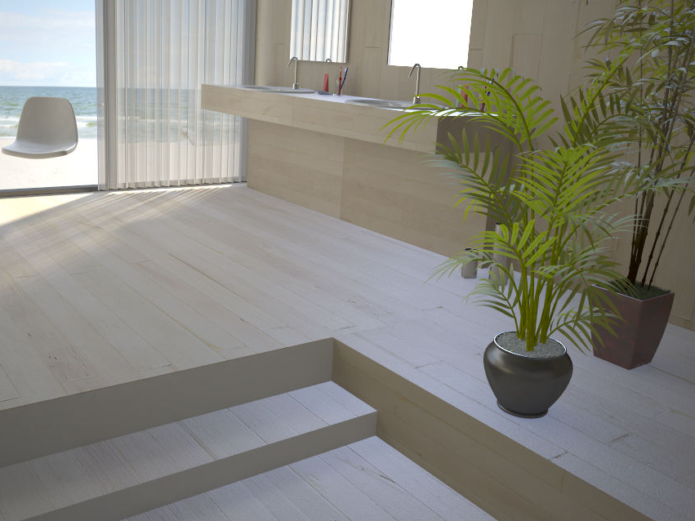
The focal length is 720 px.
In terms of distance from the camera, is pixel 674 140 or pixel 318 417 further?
pixel 674 140

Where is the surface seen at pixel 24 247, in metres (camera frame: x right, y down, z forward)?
(-1.61, -0.06, 3.56)

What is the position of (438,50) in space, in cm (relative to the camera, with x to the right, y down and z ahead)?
(50, -116, 394)

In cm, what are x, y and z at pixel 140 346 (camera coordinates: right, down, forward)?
(-71, 30, 249)

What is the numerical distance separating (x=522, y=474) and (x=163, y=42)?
13.1ft

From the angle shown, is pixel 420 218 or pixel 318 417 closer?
pixel 318 417

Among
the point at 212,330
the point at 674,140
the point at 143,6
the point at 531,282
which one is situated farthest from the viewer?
the point at 143,6

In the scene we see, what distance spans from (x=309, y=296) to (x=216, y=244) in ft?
3.08

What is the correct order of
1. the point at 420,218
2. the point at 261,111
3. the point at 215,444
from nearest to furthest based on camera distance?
the point at 215,444 → the point at 420,218 → the point at 261,111

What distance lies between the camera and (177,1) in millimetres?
4898

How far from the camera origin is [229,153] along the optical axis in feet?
17.9

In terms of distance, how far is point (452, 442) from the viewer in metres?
2.24

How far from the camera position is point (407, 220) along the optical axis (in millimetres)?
4109

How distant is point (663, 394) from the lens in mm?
2394

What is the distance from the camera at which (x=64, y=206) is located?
451 cm

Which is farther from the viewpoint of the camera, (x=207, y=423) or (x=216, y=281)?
(x=216, y=281)

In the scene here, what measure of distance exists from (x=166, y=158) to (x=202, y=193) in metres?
0.36

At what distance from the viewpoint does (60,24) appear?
44.9 ft

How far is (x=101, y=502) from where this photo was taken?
1957 mm

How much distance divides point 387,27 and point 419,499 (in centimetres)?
293

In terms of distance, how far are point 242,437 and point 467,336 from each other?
0.97m

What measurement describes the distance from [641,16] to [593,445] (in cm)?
130

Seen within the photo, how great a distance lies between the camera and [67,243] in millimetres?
3679
